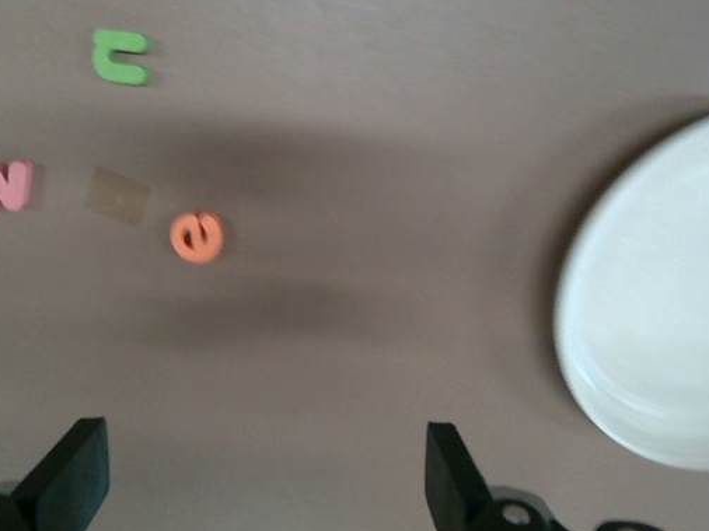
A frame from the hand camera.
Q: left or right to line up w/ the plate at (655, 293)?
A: right
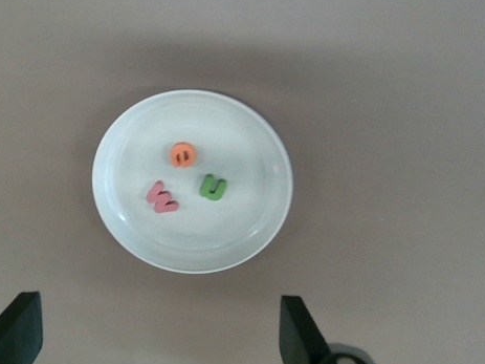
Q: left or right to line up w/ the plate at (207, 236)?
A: right
